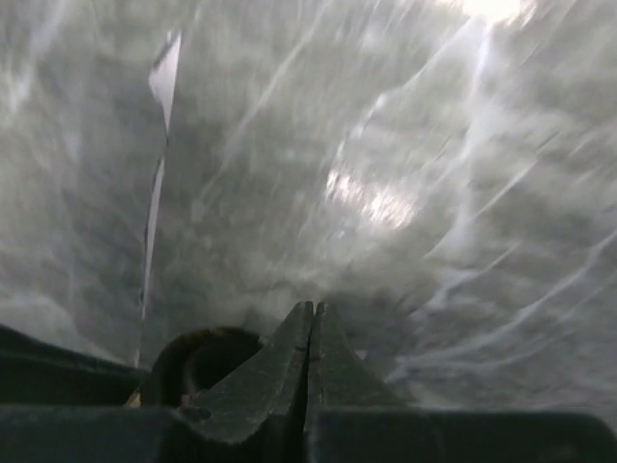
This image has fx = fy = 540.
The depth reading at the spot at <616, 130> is 10.6 cm.
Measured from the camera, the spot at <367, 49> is 12.6 cm away.
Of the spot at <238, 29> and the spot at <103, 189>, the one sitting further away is the spot at <103, 189>.
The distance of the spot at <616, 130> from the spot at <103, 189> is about 15.3 cm.
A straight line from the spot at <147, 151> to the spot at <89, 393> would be 7.7 cm long.
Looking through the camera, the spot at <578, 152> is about 11.0 cm away.
